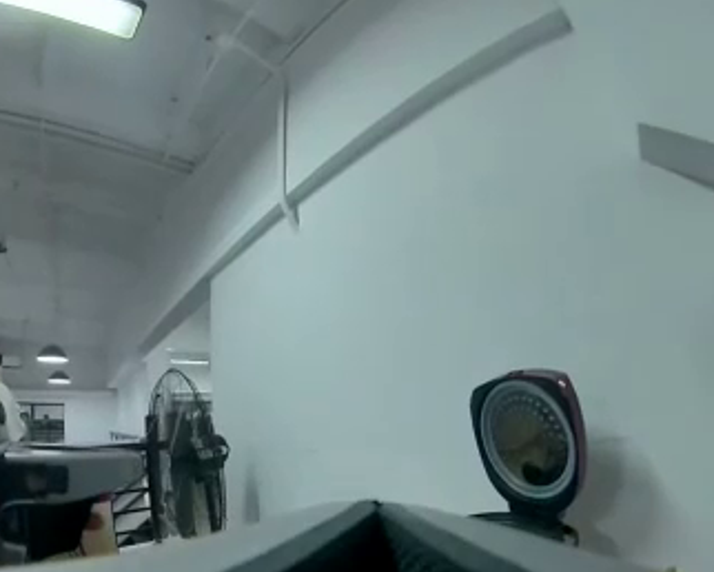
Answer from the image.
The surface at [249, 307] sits 66.5 in from the camera.
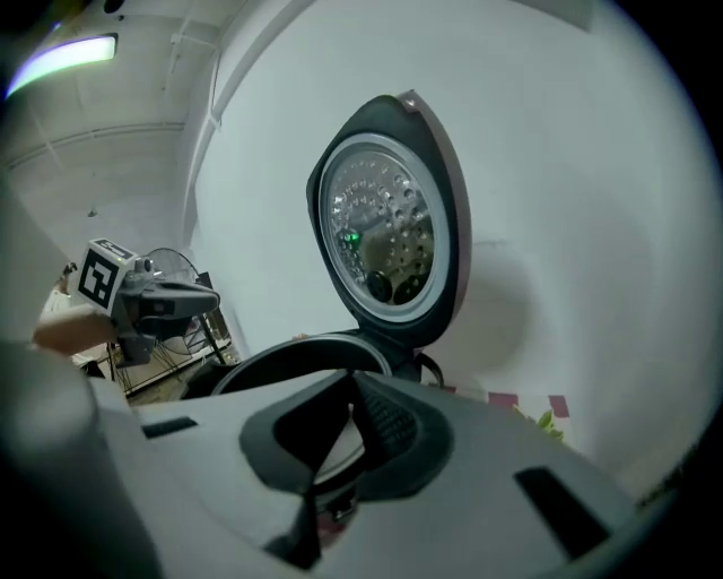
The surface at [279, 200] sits 18.5 in from the camera.
